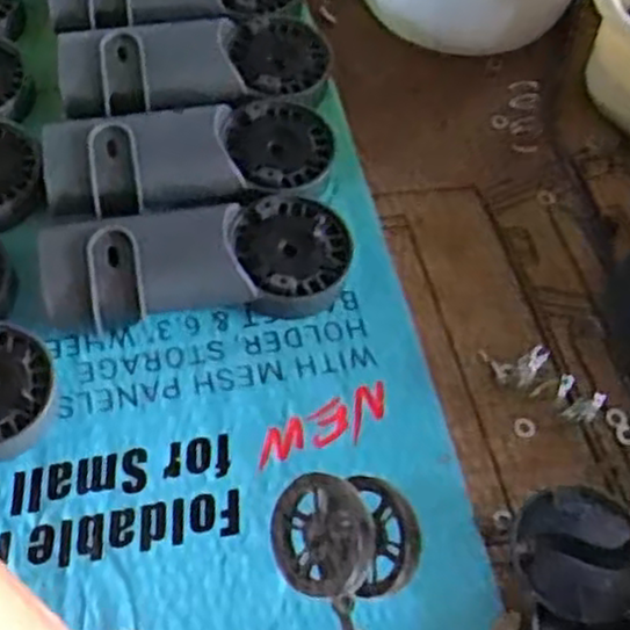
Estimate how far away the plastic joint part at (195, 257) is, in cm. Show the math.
Edges: (39, 275), (353, 251)
True size ≈ 16.6 cm
Size in pixels = √((353 - 39)² + (275 - 251)²) = 315 px
Focal length ≈ 860 px
Distance = focal length · true size / size in pixels = 860 · 16.6 / 315 = 45.3 cm
